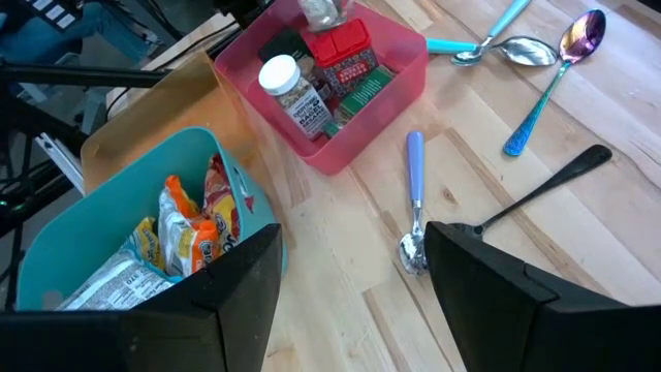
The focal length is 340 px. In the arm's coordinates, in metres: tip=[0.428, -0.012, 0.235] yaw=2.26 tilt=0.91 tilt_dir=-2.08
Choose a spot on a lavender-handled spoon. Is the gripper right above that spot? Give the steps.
Lavender-handled spoon: pixel (414, 169)
Going straight down, the gripper lands at: (452, 311)
Error right in the picture ≈ -0.015 m
Error up in the picture ≈ 0.143 m
Picture right, in the arm's axes = (cos(yaw), sin(yaw)) = (cos(2.26), sin(2.26)) = (-0.636, 0.772)
Picture up, in the arm's axes = (-sin(yaw), cos(yaw)) = (-0.772, -0.636)
Move = error right × picture right + error up × picture up = -0.015 × (-0.636, 0.772) + 0.143 × (-0.772, -0.636) = (-0.101, -0.103) m
New position = tip + move = (0.428, -0.012) + (-0.101, -0.103) = (0.327, -0.115) m
Length of the move = √((-0.101)² + (-0.103)²) = 0.144 m
Lined up (within 0.02 m)? 0.144 ≥ 0.02, so no
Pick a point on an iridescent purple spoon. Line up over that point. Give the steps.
Iridescent purple spoon: pixel (578, 30)
Going straight down, the gripper lands at: (452, 311)
Error right in the picture ≈ 0.170 m
Error up in the picture ≈ 0.263 m
Picture right, in the arm's axes = (cos(yaw), sin(yaw)) = (cos(2.26), sin(2.26)) = (-0.636, 0.772)
Picture up, in the arm's axes = (-sin(yaw), cos(yaw)) = (-0.772, -0.636)
Move = error right × picture right + error up × picture up = 0.170 × (-0.636, 0.772) + 0.263 × (-0.772, -0.636) = (-0.311, -0.036) m
New position = tip + move = (0.428, -0.012) + (-0.311, -0.036) = (0.117, -0.048) m
Length of the move = √((-0.311)² + (-0.036)²) = 0.313 m
Lined up already (within 0.02 m)? 0.313 ≥ 0.02, so no
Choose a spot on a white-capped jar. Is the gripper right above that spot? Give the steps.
White-capped jar: pixel (281, 76)
Going straight down, the gripper lands at: (452, 311)
Error right in the picture ≈ -0.120 m
Error up in the picture ≈ 0.224 m
Picture right, in the arm's axes = (cos(yaw), sin(yaw)) = (cos(2.26), sin(2.26)) = (-0.636, 0.772)
Picture up, in the arm's axes = (-sin(yaw), cos(yaw)) = (-0.772, -0.636)
Move = error right × picture right + error up × picture up = -0.120 × (-0.636, 0.772) + 0.224 × (-0.772, -0.636) = (-0.097, -0.235) m
New position = tip + move = (0.428, -0.012) + (-0.097, -0.235) = (0.331, -0.247) m
Length of the move = √((-0.097)² + (-0.235)²) = 0.254 m
Lined up (within 0.02 m)? 0.254 ≥ 0.02, so no
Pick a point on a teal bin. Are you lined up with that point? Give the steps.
Teal bin: pixel (114, 233)
Going straight down, the gripper lands at: (452, 311)
Error right in the picture ≈ -0.382 m
Error up in the picture ≈ 0.101 m
Picture right, in the arm's axes = (cos(yaw), sin(yaw)) = (cos(2.26), sin(2.26)) = (-0.636, 0.772)
Picture up, in the arm's axes = (-sin(yaw), cos(yaw)) = (-0.772, -0.636)
Move = error right × picture right + error up × picture up = -0.382 × (-0.636, 0.772) + 0.101 × (-0.772, -0.636) = (0.165, -0.359) m
New position = tip + move = (0.428, -0.012) + (0.165, -0.359) = (0.593, -0.371) m
Length of the move = √(0.165² + (-0.359)²) = 0.395 m
Lined up (within 0.02 m)? 0.395 ≥ 0.02, so no
